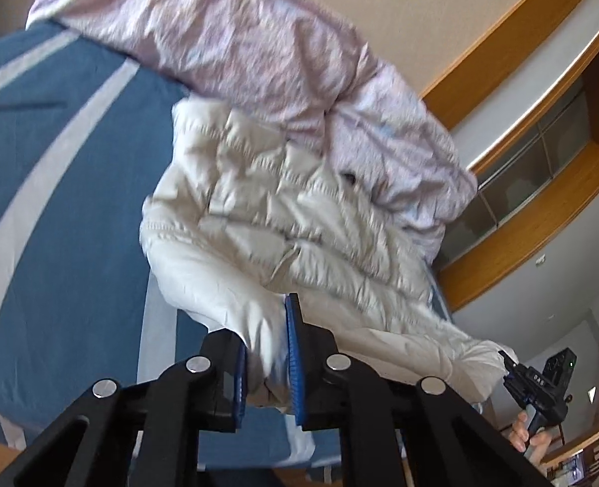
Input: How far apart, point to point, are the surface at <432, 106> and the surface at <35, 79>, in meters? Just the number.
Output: 0.895
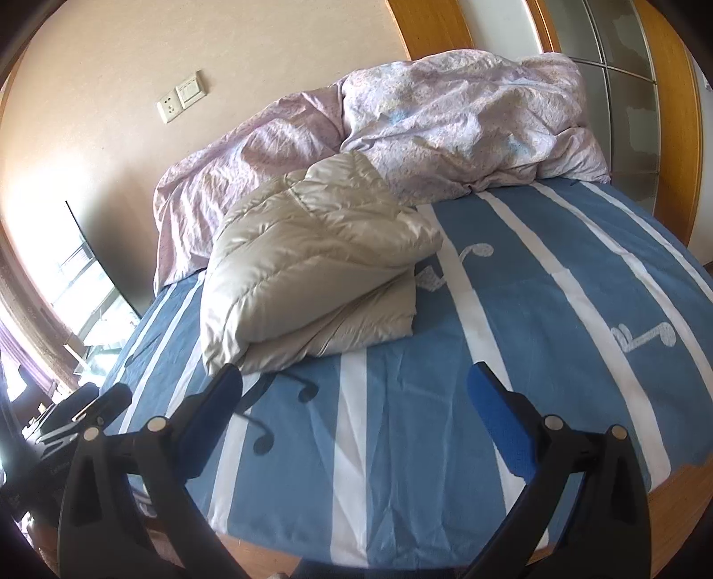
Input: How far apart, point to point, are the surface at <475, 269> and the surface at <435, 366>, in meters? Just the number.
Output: 0.147
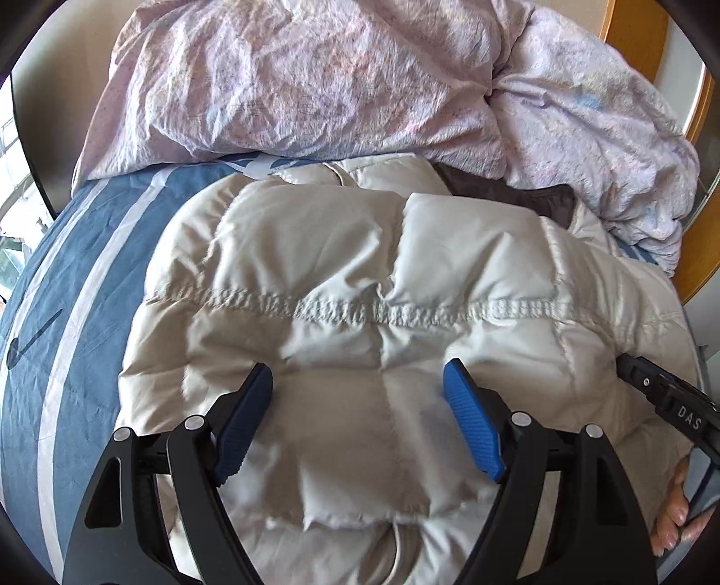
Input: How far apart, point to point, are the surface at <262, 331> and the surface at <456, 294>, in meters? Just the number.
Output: 0.091
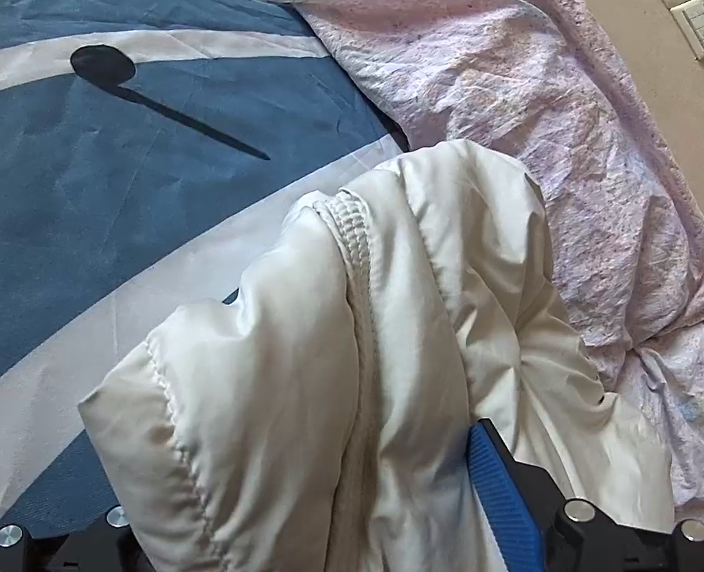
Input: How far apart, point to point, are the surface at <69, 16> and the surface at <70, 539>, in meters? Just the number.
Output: 0.234
